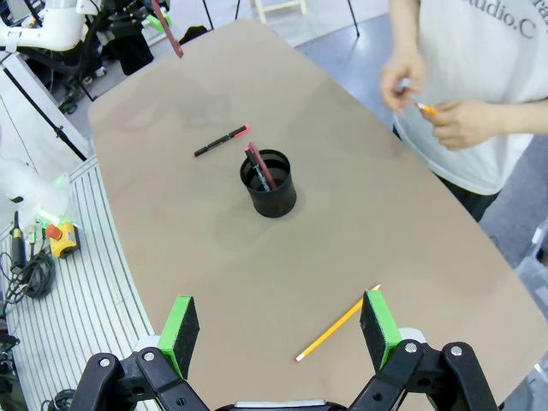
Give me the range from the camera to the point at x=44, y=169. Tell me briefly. Maybe 65.5 inches.
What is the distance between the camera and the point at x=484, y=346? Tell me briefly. That's 15.8 inches.
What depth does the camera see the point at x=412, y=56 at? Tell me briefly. Estimated at 18.0 inches.
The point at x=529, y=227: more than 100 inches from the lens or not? no
